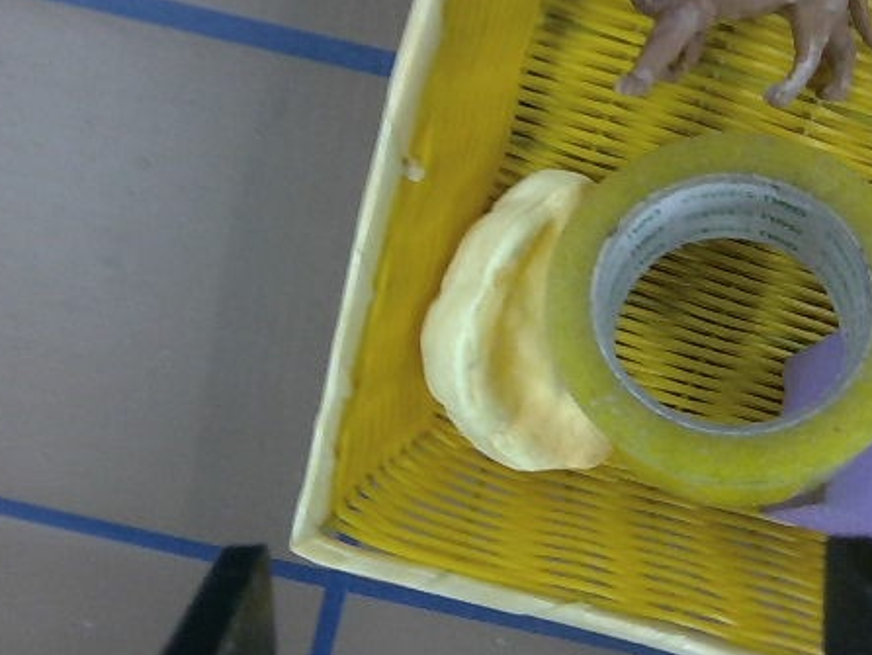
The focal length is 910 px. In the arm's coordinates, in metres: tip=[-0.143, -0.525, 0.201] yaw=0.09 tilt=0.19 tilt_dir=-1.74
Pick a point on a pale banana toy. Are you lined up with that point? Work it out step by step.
Pale banana toy: pixel (491, 374)
Going straight down, the gripper lands at: (535, 287)
Gap right in the picture ≈ -0.015 m
Gap up in the picture ≈ -0.028 m
Picture right, in the arm's axes = (cos(yaw), sin(yaw)) = (cos(0.09), sin(0.09)) = (0.996, 0.090)
Picture up, in the arm's axes = (-sin(yaw), cos(yaw)) = (-0.090, 0.996)
Move = gap right × picture right + gap up × picture up = -0.015 × (0.996, 0.090) + (-0.028) × (-0.090, 0.996) = (-0.012, -0.029) m
New position = tip + move = (-0.143, -0.525) + (-0.012, -0.029) = (-0.155, -0.554) m
Length of the move = √((-0.012)² + (-0.029)²) = 0.031 m
Lined up (within 0.02 m)? 0.031 ≥ 0.02, so no
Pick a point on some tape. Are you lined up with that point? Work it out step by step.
Tape: pixel (773, 192)
Going straight down, the gripper lands at: (535, 287)
Gap right in the picture ≈ 0.071 m
Gap up in the picture ≈ 0.035 m
Picture right, in the arm's axes = (cos(yaw), sin(yaw)) = (cos(0.09), sin(0.09)) = (0.996, 0.090)
Picture up, in the arm's axes = (-sin(yaw), cos(yaw)) = (-0.090, 0.996)
Move = gap right × picture right + gap up × picture up = 0.071 × (0.996, 0.090) + 0.035 × (-0.090, 0.996) = (0.068, 0.041) m
New position = tip + move = (-0.143, -0.525) + (0.068, 0.041) = (-0.075, -0.484) m
Length of the move = √(0.068² + 0.041²) = 0.079 m
Lined up (within 0.02 m)? 0.079 ≥ 0.02, so no
